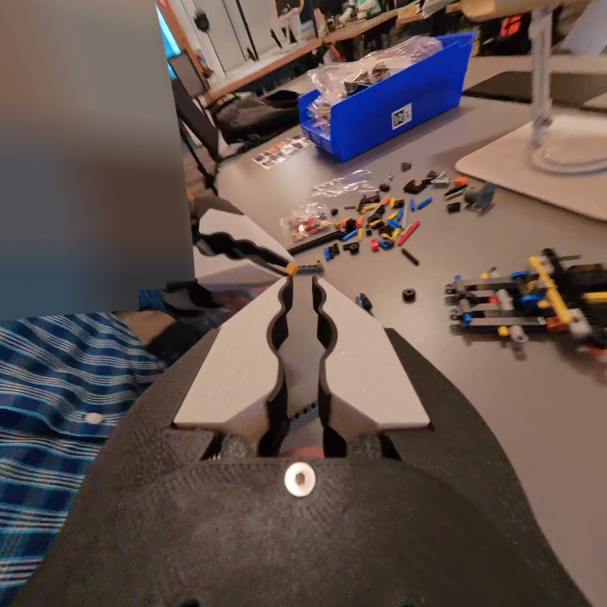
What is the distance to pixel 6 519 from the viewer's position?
0.132m

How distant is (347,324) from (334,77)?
1.935 ft

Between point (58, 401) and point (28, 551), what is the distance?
8.5 centimetres

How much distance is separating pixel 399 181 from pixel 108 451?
18.37 inches

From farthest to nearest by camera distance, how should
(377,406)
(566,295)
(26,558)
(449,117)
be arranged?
(449,117) → (566,295) → (26,558) → (377,406)

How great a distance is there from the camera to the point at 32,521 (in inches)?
5.45

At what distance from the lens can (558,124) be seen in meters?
0.354

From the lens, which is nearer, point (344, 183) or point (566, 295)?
point (566, 295)

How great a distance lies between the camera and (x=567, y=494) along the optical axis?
0.472ft

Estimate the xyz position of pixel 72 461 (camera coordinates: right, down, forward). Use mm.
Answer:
(-152, 104, 168)

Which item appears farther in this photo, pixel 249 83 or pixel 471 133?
pixel 249 83

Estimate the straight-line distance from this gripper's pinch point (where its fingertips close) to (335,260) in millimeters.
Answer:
199

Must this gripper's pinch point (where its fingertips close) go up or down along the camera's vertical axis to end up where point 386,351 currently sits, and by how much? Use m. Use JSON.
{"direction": "down", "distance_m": 0.031}

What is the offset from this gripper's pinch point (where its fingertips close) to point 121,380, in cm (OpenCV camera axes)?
(-17.0, 8.7, 8.4)

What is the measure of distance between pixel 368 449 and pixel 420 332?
0.660 ft

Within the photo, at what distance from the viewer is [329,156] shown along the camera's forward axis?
574mm

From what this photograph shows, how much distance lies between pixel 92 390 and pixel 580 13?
3.593 meters

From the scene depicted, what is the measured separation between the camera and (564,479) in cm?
14.8

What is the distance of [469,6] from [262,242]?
1.276ft

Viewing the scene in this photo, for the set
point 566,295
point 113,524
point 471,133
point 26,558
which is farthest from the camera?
point 471,133

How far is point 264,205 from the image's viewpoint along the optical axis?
52.3cm

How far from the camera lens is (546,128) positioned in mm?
352

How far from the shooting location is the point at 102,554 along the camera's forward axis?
0.040m

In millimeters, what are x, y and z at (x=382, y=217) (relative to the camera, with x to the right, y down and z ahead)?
(113, -123, 365)

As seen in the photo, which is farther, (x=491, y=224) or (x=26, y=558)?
(x=491, y=224)

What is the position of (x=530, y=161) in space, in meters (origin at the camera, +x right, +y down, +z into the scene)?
(0.295, -0.185, 0.330)

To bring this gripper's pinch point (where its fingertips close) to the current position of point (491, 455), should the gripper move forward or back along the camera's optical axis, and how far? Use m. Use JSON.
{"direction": "back", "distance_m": 0.095}
